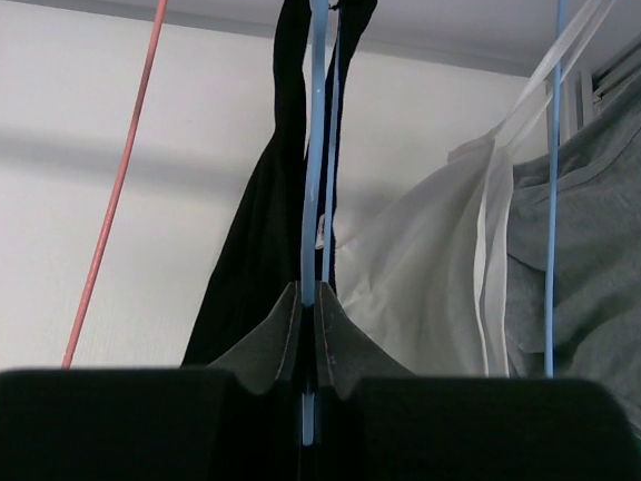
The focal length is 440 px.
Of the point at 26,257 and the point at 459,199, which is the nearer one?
the point at 459,199

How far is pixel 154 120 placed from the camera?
0.557 meters

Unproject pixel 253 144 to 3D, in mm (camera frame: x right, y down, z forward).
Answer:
(-87, -124, 559)

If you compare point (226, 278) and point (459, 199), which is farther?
point (226, 278)

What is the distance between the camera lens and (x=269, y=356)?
8.4 cm

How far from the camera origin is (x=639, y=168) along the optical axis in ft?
0.851

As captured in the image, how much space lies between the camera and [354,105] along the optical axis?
583 millimetres

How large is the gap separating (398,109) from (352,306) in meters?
0.275

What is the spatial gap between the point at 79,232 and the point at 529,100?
0.493 metres

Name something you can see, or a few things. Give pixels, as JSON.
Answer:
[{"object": "black straps", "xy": [288, 125]}, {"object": "light blue hanger", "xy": [313, 136]}]

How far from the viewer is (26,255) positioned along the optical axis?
1.657 feet

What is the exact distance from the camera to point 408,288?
0.467 meters

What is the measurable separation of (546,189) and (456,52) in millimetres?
347

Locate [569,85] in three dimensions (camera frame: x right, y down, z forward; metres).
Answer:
(0.332, -0.207, 0.582)

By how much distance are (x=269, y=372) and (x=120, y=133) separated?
55.8 centimetres

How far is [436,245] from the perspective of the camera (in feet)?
1.303

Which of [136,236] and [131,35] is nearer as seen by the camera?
[136,236]

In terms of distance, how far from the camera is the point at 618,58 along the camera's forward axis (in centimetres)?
58.8
